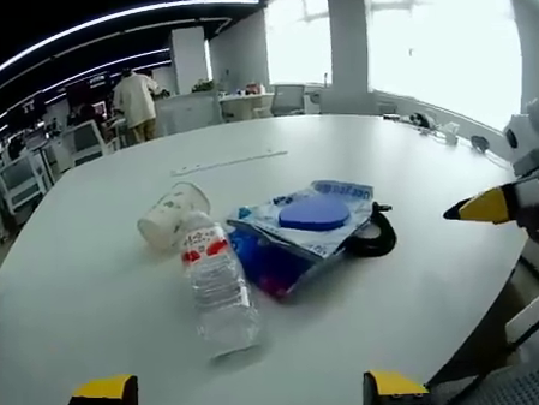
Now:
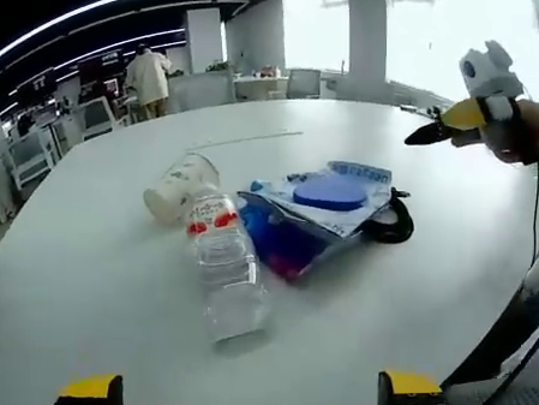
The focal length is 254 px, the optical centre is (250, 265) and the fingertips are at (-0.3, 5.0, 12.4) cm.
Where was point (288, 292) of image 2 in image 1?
[278, 309]
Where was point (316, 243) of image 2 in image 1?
[301, 263]
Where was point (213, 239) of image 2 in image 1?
[205, 266]
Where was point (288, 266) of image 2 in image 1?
[277, 285]
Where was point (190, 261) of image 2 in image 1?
[185, 285]
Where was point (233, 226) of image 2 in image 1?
[224, 253]
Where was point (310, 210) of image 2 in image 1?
[295, 232]
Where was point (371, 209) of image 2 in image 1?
[352, 227]
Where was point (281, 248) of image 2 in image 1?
[270, 268]
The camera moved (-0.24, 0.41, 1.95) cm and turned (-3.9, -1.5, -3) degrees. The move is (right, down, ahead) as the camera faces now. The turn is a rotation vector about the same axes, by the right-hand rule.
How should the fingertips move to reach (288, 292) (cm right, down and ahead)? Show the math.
Match in image 1: (278, 309)
Lens distortion: small
Without the rotation = (278, 309) rotated by (3.9, 1.5, 3) degrees = (283, 293)
Parallax in x = 283 - 288 = -5 px, too small to triangulate
Estimated depth ≈ 22.1 cm
Right of the camera = (x - centre x) · depth / focal length = (288 - 250) · 22.1 / 254 = 3.3 cm
Down from the camera = (y - centre y) · depth / focal length = (292 - 265) · 22.1 / 254 = 2.3 cm
Offset = (right, down, depth) - fingertips = (3.3, 2.3, 22.1) - (-0.3, 5.0, 12.4) = (3.6, -2.7, 9.7) cm
If I closed now, would that point be between the fingertips? no
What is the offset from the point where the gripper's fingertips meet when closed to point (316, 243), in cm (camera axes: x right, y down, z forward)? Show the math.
Match in image 1: (301, 263)
Lens distortion: small
Without the rotation = (301, 263) rotated by (3.9, 1.5, 3) degrees = (309, 248)
Parallax in x = 309 - 316 = -7 px, too small to triangulate
Estimated depth ≈ 22.6 cm
Right of the camera = (x - centre x) · depth / focal length = (316 - 250) · 22.6 / 254 = 5.9 cm
Down from the camera = (y - centre y) · depth / focal length = (243 - 265) · 22.6 / 254 = -2.0 cm
Offset = (right, down, depth) - fingertips = (5.9, -2.0, 22.6) - (-0.3, 5.0, 12.4) = (6.2, -7.0, 10.2) cm
If I closed now, would that point be between the fingertips? no
